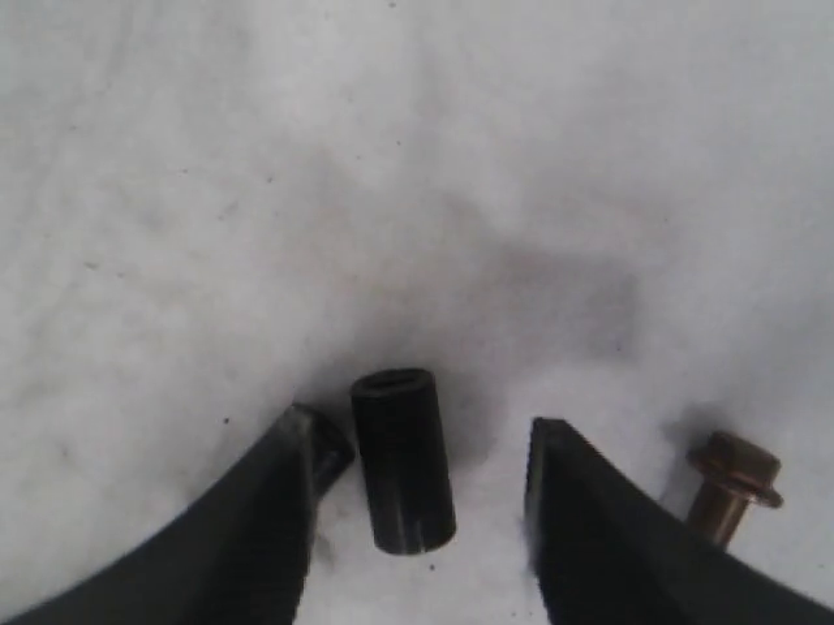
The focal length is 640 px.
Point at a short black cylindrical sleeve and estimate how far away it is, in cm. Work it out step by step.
Position in the image: (402, 458)
Edges: (389, 369), (417, 554)
Size in pixels = sqrt((417 - 389)^2 + (554 - 369)^2) = 187 px
True size ≈ 3.8 cm
Depth = focal length * true size / size in pixels = 640 * 3.8 / 187 = 13.0 cm
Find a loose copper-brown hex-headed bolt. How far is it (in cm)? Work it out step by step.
Position in the image: (730, 486)
Edges: (734, 534), (736, 435)
Size in pixels = sqrt((736 - 734)^2 + (534 - 435)^2) = 99 px
True size ≈ 2.2 cm
Depth = focal length * true size / size in pixels = 640 * 2.2 / 99 = 14.2 cm
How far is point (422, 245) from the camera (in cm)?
14.3
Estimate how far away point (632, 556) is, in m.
0.073
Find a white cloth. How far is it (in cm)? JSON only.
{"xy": [392, 156], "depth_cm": 14.0}
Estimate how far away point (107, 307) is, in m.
0.136
